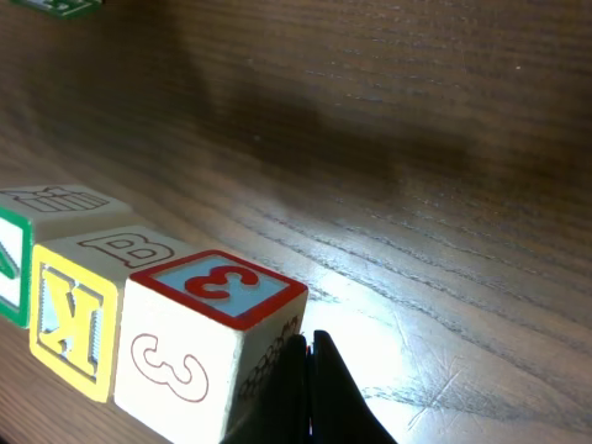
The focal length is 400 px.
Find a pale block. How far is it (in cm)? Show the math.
Pixel: (85, 264)
Edge pixels: (47, 364), (126, 227)
Apparent size = sqrt((126 - 47)^2 + (364 - 227)^2) = 158 px
Real size: about 4.1 cm
Distance from the camera = focal length * real size / apparent size = 400 * 4.1 / 158 = 10.4 cm
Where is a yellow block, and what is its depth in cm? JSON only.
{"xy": [79, 300], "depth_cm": 9.5}
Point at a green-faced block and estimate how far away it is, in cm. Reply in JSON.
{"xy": [22, 216], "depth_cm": 10.5}
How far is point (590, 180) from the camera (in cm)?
12.6
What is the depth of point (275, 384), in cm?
6.9
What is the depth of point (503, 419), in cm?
14.6
